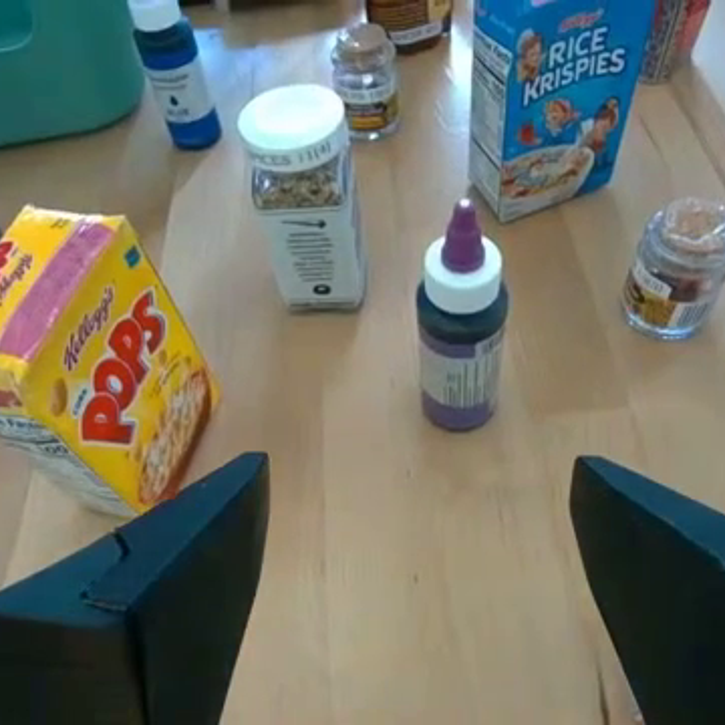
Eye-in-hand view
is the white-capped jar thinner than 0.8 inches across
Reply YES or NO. NO
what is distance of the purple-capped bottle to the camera 9.5 inches
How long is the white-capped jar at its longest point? 4.2 inches
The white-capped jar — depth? 11.1 inches
